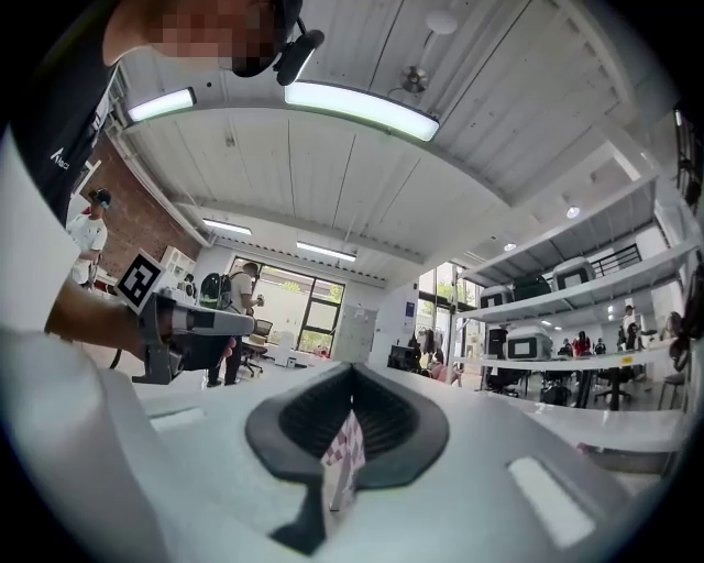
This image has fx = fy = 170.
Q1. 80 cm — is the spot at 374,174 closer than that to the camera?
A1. No.

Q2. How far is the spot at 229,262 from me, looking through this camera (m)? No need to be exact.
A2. About 3.94 m.

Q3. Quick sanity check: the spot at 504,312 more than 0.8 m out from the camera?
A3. Yes.

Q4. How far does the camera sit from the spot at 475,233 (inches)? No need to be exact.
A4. About 83 in.

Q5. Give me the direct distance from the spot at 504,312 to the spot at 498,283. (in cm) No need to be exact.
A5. About 63 cm.

